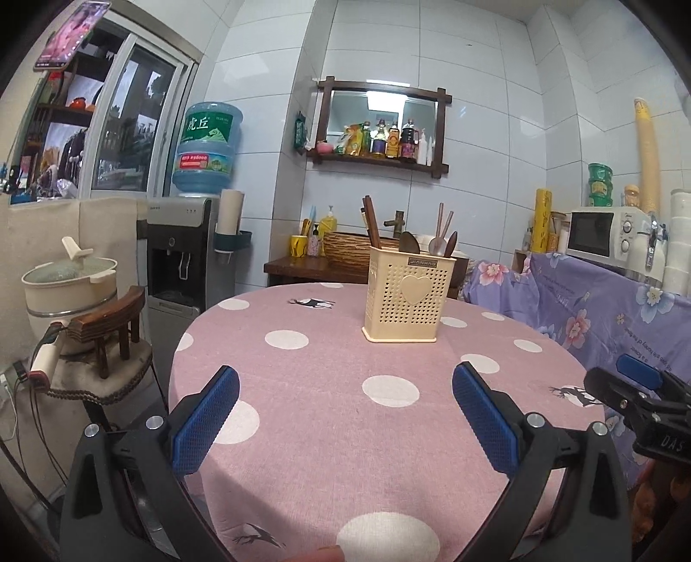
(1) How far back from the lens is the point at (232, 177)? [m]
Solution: About 1.038 metres.
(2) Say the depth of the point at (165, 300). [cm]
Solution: About 89.0 centimetres.
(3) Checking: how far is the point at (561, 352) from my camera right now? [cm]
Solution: About 43.2 centimetres.
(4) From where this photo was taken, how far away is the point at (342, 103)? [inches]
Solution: 50.2 inches from the camera.
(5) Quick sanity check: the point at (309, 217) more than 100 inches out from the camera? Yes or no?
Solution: No.
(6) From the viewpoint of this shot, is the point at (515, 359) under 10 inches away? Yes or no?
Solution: No.
